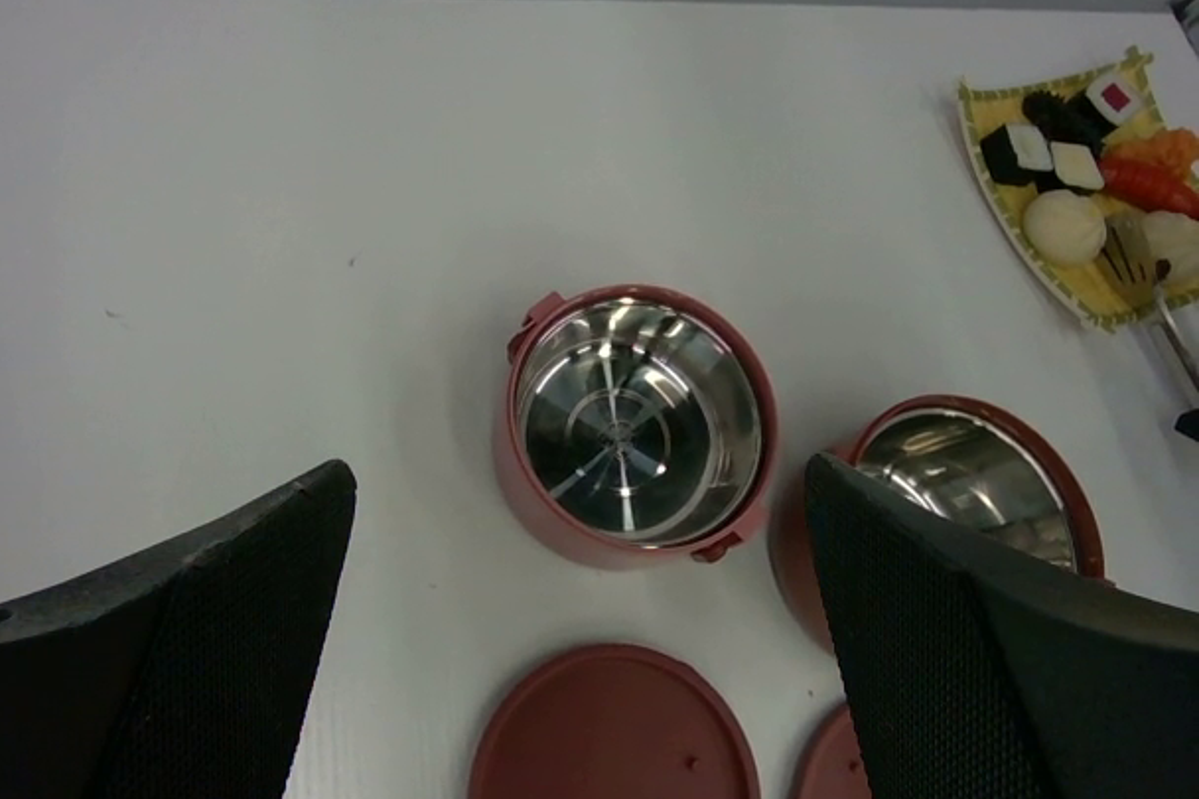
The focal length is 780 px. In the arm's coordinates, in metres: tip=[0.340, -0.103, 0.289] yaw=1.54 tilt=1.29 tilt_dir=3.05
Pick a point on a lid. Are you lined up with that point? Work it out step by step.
Lid: pixel (614, 748)
Spot straight below the gripper: (469, 622)
Error right in the image ≈ 0.075 m
Error up in the image ≈ -0.061 m
Image right, in the arm's axes = (cos(yaw), sin(yaw)) = (cos(1.54), sin(1.54)) = (0.031, 1.000)
Image up, in the arm's axes = (-sin(yaw), cos(yaw)) = (-1.000, 0.031)
Move = error right · image right + error up · image up = 0.075 · (0.031, 1.000) + (-0.061) · (-1.000, 0.031) = (0.063, 0.073) m
Goal = tip + move = (0.340, -0.103) + (0.063, 0.073) = (0.403, -0.030) m
Distance to move = √(0.063² + 0.073²) = 0.096 m
Lined up (within 0.02 m)? 0.096 ≥ 0.02, so no
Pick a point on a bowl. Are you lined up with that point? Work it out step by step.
Bowl: pixel (635, 444)
Spot straight below the gripper: (469, 622)
Error right in the image ≈ 0.089 m
Error up in the image ≈ 0.098 m
Image right, in the arm's axes = (cos(yaw), sin(yaw)) = (cos(1.54), sin(1.54)) = (0.031, 1.000)
Image up, in the arm's axes = (-sin(yaw), cos(yaw)) = (-1.000, 0.031)
Move = error right · image right + error up · image up = 0.089 · (0.031, 1.000) + 0.098 · (-1.000, 0.031) = (-0.095, 0.092) m
Goal = tip + move = (0.340, -0.103) + (-0.095, 0.092) = (0.245, -0.011) m
Distance to move = √((-0.095)² + 0.092²) = 0.132 m
Lined up (within 0.02 m)? 0.132 ≥ 0.02, so no
